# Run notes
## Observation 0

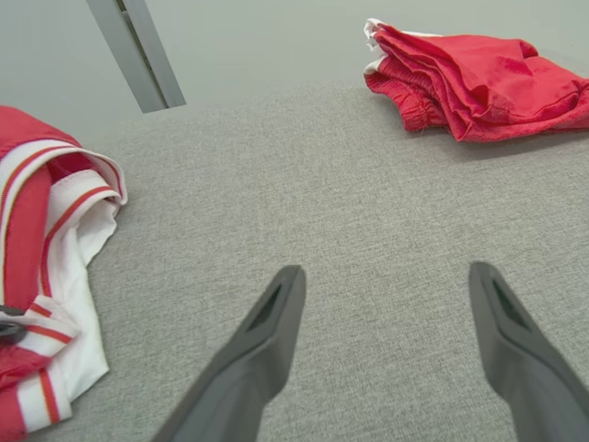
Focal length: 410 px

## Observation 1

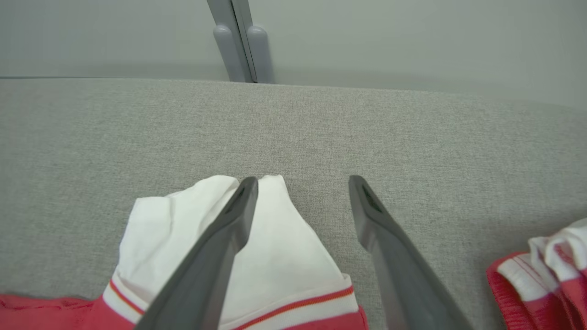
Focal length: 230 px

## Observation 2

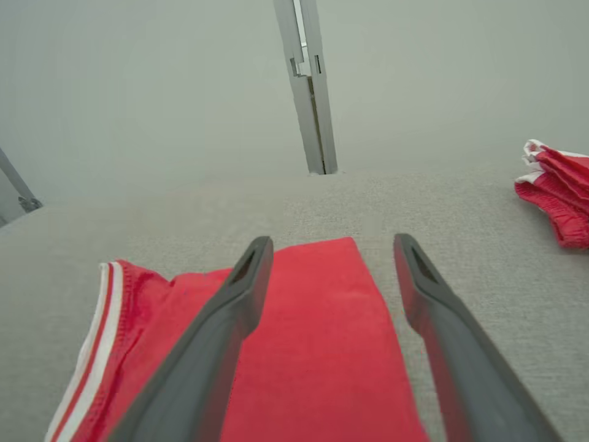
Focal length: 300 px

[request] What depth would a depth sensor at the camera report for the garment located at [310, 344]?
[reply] 18.2 centimeters
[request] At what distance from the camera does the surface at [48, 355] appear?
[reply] 25.8 centimeters
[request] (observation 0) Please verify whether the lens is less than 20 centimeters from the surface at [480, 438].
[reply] Yes
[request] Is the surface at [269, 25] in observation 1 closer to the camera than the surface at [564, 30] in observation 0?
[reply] Yes
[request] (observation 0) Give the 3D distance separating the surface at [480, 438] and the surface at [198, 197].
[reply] 22.0 centimeters
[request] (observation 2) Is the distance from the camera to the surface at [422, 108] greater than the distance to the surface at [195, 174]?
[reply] No
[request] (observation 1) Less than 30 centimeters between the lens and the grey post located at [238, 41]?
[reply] No
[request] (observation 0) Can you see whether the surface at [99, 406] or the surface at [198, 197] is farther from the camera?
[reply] The surface at [198, 197]
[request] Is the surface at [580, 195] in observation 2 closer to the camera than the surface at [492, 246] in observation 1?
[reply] No
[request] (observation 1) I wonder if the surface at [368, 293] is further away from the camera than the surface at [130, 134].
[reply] No
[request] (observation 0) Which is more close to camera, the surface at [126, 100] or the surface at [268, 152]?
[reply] The surface at [268, 152]
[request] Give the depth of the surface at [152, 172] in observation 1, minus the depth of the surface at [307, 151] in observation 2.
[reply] -56.3 centimeters
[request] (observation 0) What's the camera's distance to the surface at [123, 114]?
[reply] 77.3 centimeters
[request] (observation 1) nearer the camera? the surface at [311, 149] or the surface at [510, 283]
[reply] The surface at [510, 283]
